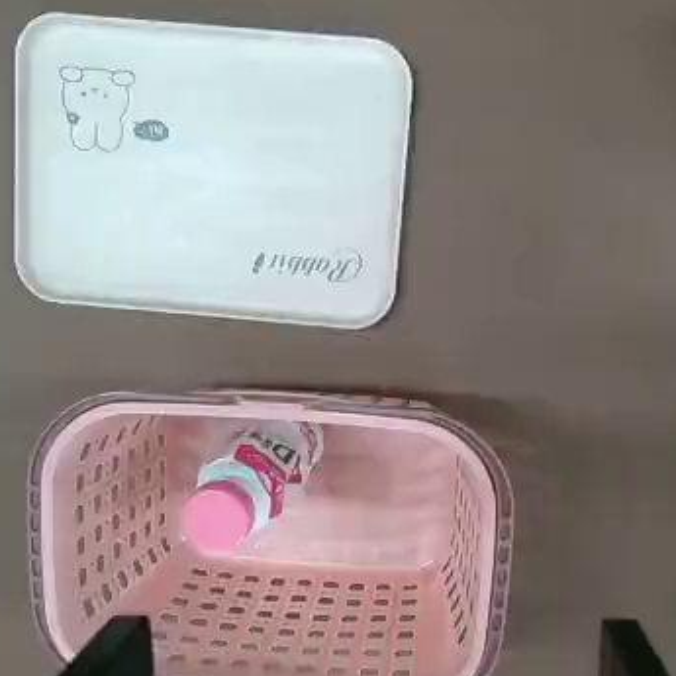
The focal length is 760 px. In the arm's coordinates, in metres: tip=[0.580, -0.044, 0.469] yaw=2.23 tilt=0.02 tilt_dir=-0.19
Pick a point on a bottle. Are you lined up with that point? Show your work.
Bottle: pixel (245, 488)
Where the gripper would land: (429, 364)
Error right in the picture ≈ -0.105 m
Error up in the picture ≈ -0.053 m
Picture right, in the arm's axes = (cos(yaw), sin(yaw)) = (cos(2.23), sin(2.23)) = (-0.612, 0.790)
Picture up, in the arm's axes = (-sin(yaw), cos(yaw)) = (-0.790, -0.612)
Move = error right × picture right + error up × picture up = -0.105 × (-0.612, 0.790) + (-0.053) × (-0.790, -0.612) = (0.106, -0.051) m
Goal = tip + move = (0.580, -0.044) + (0.106, -0.051) = (0.686, -0.095) m
Length of the move = √(0.106² + (-0.051)²) = 0.118 m
Lined up (within 0.02 m)? 0.118 ≥ 0.02, so no
